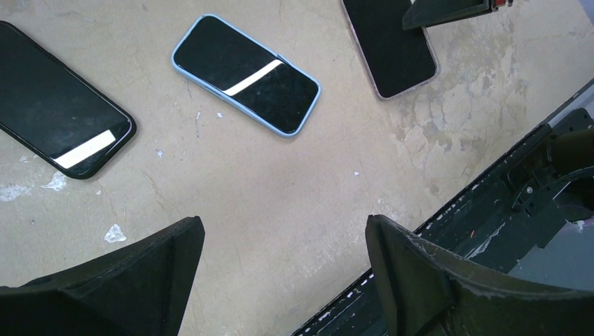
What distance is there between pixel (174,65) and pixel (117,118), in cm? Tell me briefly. I'd say 7.6 cm.
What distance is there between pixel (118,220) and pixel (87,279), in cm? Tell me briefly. I'd say 23.8 cm.
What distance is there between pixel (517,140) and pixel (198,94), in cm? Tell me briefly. I'd say 43.0 cm.
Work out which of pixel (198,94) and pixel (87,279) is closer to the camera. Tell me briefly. Pixel (87,279) is closer.
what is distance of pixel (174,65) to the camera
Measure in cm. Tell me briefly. Estimated at 30.0 cm.
